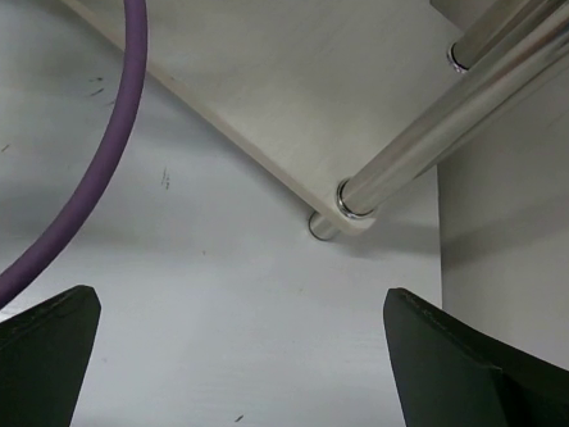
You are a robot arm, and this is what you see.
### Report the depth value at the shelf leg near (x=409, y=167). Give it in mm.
273 millimeters

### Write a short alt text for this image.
A gripper's view of a pale board with metal poles and a curved purple tube on a white surface.

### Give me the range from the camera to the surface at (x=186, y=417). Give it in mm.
335 millimeters

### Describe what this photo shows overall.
A pale board with shiny metal poles stands on a white surface with a few dark scuff marks. A purple tube or cord curves along the left side, and two dark gripper fingers show at the bottom corners.

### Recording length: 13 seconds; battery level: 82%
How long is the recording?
The recording is 13 seconds long.

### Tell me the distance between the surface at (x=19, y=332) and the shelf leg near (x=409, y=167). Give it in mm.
217 millimeters

